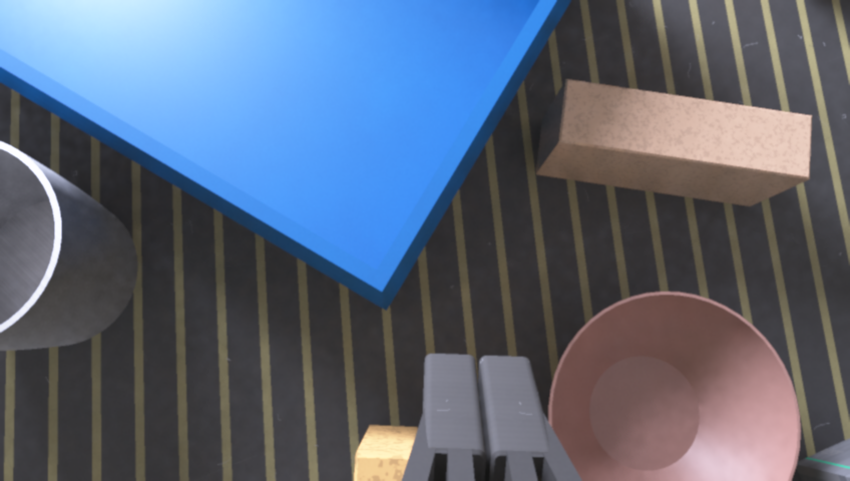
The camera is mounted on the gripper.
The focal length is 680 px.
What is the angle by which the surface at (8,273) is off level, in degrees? 0
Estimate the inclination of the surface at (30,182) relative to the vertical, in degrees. 3
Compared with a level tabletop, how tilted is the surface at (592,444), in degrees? 43
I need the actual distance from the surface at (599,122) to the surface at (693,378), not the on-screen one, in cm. 12
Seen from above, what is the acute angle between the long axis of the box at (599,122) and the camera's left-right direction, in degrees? 8
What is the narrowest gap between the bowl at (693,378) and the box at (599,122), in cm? 5
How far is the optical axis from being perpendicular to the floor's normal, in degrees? 79
